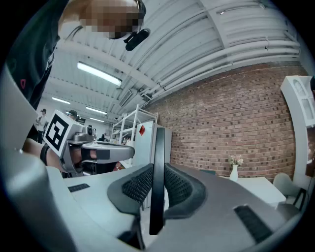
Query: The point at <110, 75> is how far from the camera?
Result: I'd estimate 56.5 in.
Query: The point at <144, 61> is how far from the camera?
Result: I'd estimate 57.8 in.
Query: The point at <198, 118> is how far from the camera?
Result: I'd estimate 51.3 in.
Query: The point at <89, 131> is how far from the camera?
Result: I'd estimate 6.6 in.
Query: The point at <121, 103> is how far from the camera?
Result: I'd estimate 111.1 in.
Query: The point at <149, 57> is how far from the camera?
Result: I'd estimate 53.2 in.
